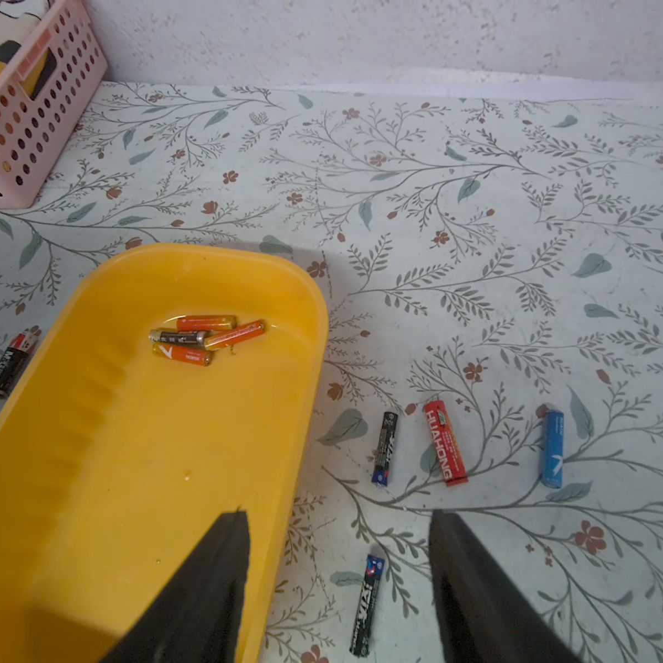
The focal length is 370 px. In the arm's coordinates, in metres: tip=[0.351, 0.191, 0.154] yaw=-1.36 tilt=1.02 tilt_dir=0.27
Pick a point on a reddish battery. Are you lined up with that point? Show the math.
Reddish battery: pixel (454, 473)
Spot straight below the gripper: (362, 554)
Offset right in the picture ≈ 0.055 m
Offset up in the picture ≈ 0.039 m
Picture right, in the arm's axes = (cos(yaw), sin(yaw)) = (cos(-1.36), sin(-1.36)) = (0.209, -0.978)
Picture up, in the arm's axes = (-sin(yaw), cos(yaw)) = (0.978, 0.209)
Move = offset right * picture right + offset up * picture up = 0.055 * (0.209, -0.978) + 0.039 * (0.978, 0.209) = (0.050, -0.046) m
Goal = tip + move = (0.351, 0.191) + (0.050, -0.046) = (0.401, 0.145) m
Distance to move = sqrt(0.050^2 + (-0.046)^2) = 0.068 m
Lined up (within 0.02 m)? 0.068 >= 0.02, so no
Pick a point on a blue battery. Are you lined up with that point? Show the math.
Blue battery: pixel (553, 420)
Spot straight below the gripper: (362, 554)
Offset right in the picture ≈ 0.122 m
Offset up in the picture ≈ 0.068 m
Picture right, in the arm's axes = (cos(yaw), sin(yaw)) = (cos(-1.36), sin(-1.36)) = (0.209, -0.978)
Picture up, in the arm's axes = (-sin(yaw), cos(yaw)) = (0.978, 0.209)
Move = offset right * picture right + offset up * picture up = 0.122 * (0.209, -0.978) + 0.068 * (0.978, 0.209) = (0.092, -0.105) m
Goal = tip + move = (0.351, 0.191) + (0.092, -0.105) = (0.443, 0.086) m
Distance to move = sqrt(0.092^2 + (-0.105)^2) = 0.140 m
Lined up (within 0.02 m)? 0.140 >= 0.02, so no
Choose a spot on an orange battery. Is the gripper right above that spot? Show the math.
Orange battery: pixel (178, 353)
Spot straight below the gripper: (362, 554)
Offset right in the picture ≈ -0.130 m
Offset up in the picture ≈ 0.117 m
Picture right, in the arm's axes = (cos(yaw), sin(yaw)) = (cos(-1.36), sin(-1.36)) = (0.209, -0.978)
Picture up, in the arm's axes = (-sin(yaw), cos(yaw)) = (0.978, 0.209)
Move = offset right * picture right + offset up * picture up = -0.130 * (0.209, -0.978) + 0.117 * (0.978, 0.209) = (0.087, 0.152) m
Goal = tip + move = (0.351, 0.191) + (0.087, 0.152) = (0.438, 0.343) m
Distance to move = sqrt(0.087^2 + 0.152^2) = 0.175 m
Lined up (within 0.02 m)? 0.175 >= 0.02, so no
